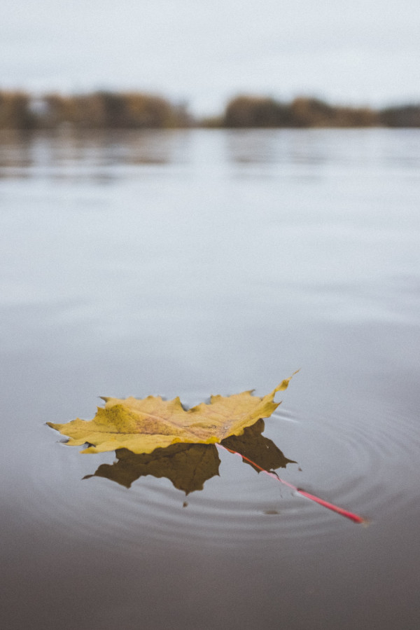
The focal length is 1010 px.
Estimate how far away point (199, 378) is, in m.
0.650
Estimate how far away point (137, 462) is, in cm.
52.0
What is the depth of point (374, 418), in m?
0.579
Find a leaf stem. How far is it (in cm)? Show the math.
Location: (301, 491)
Endpoints: (215, 445), (365, 523)
Size in pixels = √((365 - 215)² + (523 - 445)²) = 169 px
Actual size ≈ 8.0 cm
Depth = focal length · actual size / size in pixels = 1010 · 8.0 / 169 = 47.8 cm
